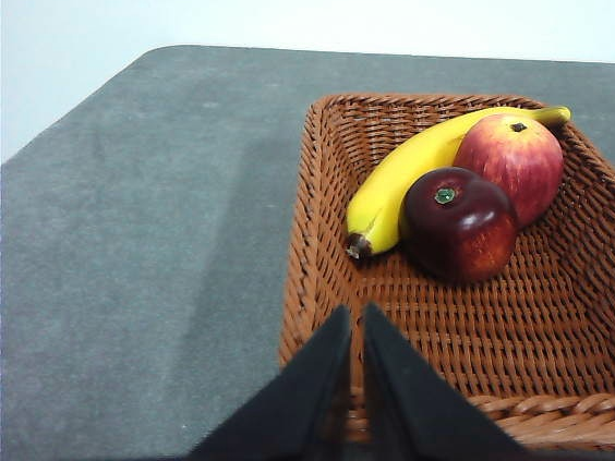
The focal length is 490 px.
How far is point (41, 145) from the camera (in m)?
0.434
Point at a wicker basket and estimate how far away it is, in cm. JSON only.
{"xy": [573, 347], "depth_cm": 25.7}
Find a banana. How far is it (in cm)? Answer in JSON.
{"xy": [430, 149], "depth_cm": 34.3}
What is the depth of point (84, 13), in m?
0.669
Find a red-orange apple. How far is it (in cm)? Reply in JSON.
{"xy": [509, 149], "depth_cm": 30.7}
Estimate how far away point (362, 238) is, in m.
0.275
